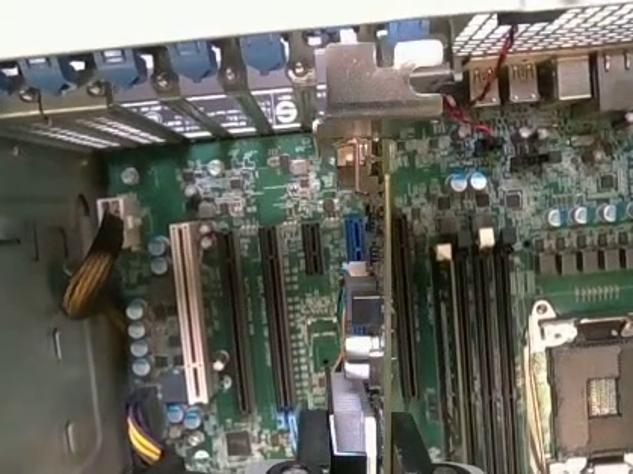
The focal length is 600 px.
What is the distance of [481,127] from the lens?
262 mm

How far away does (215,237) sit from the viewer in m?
0.280

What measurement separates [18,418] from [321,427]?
123mm

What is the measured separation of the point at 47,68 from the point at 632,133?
0.256m

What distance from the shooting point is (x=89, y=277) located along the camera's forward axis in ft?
0.727

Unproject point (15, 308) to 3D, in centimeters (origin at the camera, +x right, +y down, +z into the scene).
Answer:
(-10.5, 2.5, 20.5)

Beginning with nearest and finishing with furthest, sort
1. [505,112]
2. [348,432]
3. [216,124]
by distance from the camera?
[348,432]
[216,124]
[505,112]

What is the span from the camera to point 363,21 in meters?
0.134

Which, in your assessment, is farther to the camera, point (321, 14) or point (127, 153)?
point (127, 153)

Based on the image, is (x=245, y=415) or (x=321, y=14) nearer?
(x=321, y=14)

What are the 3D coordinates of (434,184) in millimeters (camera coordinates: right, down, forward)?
(56, -25, 287)

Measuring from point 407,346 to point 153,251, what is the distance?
5.09 inches

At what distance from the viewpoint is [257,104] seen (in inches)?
8.06

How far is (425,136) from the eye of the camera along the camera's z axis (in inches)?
11.23

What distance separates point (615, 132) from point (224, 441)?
24.3 centimetres

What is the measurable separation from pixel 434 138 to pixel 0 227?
189 mm

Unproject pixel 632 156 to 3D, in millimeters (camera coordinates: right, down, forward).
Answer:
(152, -39, 286)

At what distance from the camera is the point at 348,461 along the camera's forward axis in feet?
0.404

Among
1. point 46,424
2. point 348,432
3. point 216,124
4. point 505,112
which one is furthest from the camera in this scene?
point 505,112

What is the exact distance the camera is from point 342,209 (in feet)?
0.944

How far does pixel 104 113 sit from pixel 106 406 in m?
0.148

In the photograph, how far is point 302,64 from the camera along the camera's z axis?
6.91 inches
